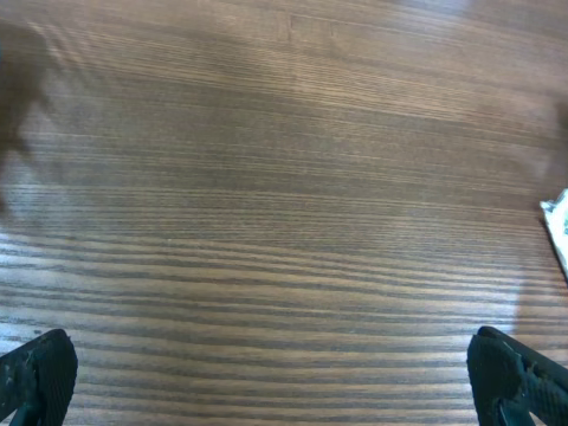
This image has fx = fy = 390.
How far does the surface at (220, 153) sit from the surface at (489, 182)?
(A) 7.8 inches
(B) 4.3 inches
(A)
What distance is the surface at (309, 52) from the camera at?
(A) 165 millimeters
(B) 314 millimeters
(B)
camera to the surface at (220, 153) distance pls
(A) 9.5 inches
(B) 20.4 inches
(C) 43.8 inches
(A)
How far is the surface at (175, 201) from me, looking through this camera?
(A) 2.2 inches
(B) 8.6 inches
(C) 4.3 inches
(B)
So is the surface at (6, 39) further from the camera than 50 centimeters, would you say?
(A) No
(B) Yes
(A)
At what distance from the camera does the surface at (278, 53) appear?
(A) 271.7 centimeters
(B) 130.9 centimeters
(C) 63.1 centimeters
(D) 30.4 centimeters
(D)
